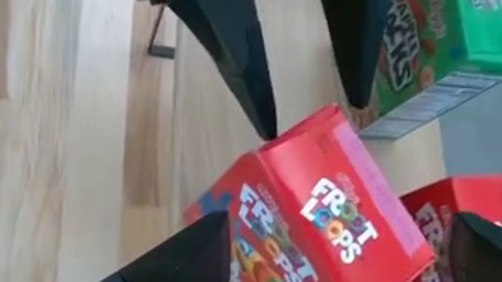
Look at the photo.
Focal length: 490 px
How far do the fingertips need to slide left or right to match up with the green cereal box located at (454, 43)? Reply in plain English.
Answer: For the green cereal box located at (454, 43): 6.7 cm to the right.
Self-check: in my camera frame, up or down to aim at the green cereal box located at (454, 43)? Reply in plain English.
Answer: It has to go up to point at the green cereal box located at (454, 43).
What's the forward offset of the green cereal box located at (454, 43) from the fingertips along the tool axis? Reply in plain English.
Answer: 14.5 cm along the approach axis.
